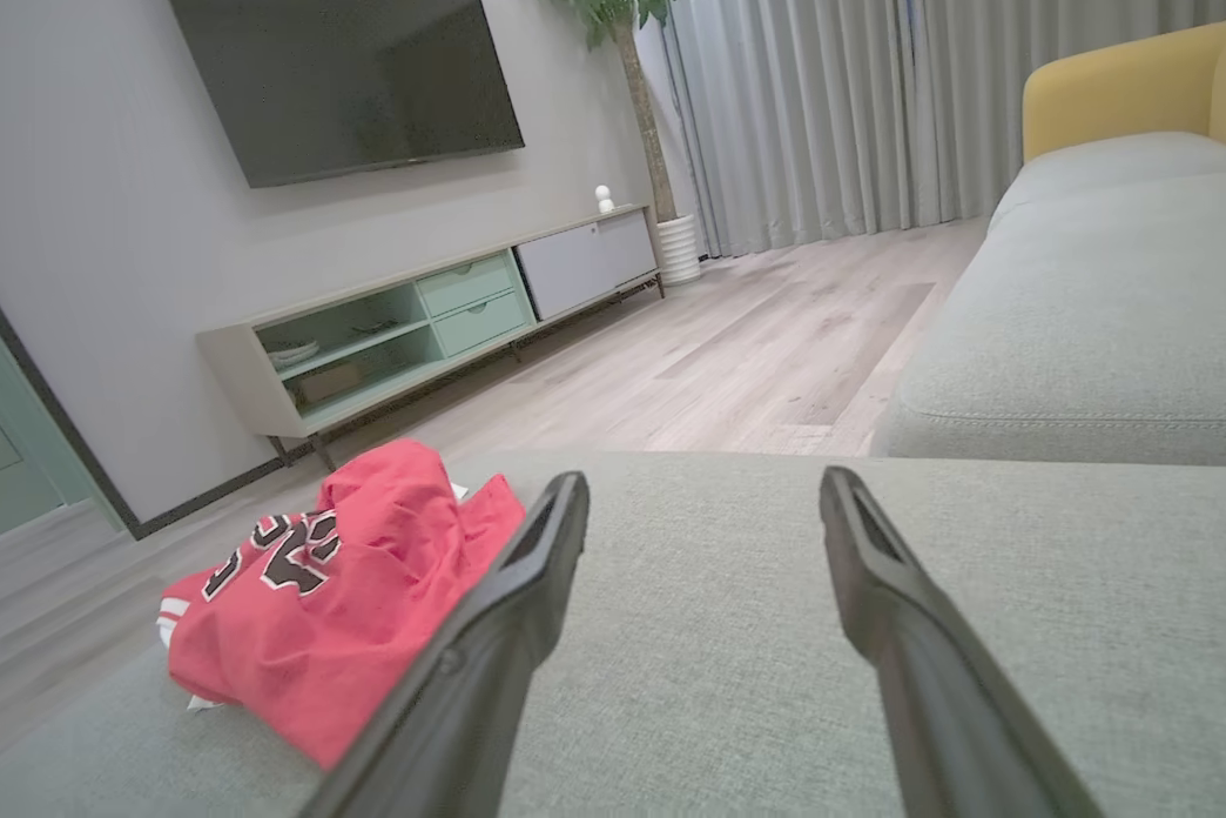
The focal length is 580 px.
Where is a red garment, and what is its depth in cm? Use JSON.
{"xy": [311, 619], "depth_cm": 30.6}
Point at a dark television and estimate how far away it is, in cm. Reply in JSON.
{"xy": [348, 64], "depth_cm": 195.2}
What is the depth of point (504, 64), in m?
2.595
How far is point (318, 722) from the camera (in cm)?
25.3
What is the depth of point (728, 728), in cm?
21.9
